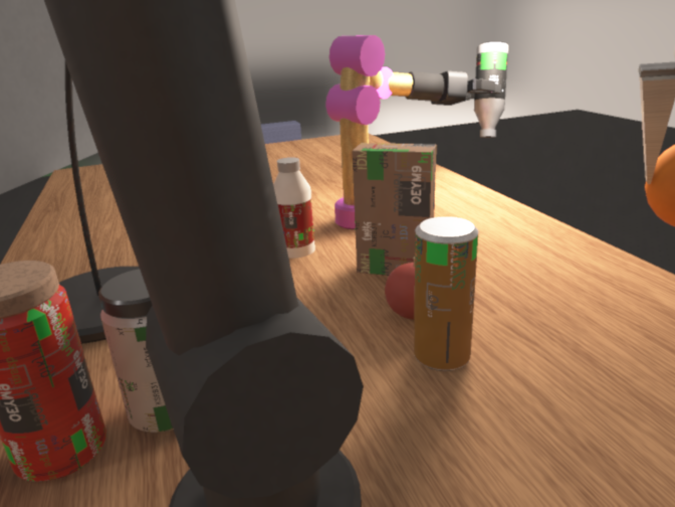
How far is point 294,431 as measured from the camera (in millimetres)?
258

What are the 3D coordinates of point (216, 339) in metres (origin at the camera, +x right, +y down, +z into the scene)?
(-0.055, 0.039, 0.242)

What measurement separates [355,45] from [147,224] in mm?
581

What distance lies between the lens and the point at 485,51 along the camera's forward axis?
1.023 metres

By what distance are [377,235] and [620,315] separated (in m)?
0.279

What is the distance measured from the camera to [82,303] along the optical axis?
0.606 meters

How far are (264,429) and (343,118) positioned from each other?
1.935 feet

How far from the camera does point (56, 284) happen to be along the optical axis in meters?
0.366

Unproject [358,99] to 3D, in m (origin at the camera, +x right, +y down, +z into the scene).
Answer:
(0.028, -0.213, 0.735)

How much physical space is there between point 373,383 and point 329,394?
225 mm

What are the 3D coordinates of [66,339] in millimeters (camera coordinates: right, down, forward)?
(-189, 60, 369)

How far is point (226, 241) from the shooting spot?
22.4 cm

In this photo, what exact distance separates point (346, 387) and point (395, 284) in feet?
0.969

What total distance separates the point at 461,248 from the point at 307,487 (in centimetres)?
22.4

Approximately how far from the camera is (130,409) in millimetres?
425

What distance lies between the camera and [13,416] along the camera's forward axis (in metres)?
0.360

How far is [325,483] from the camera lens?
335mm

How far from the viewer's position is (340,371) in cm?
25.8
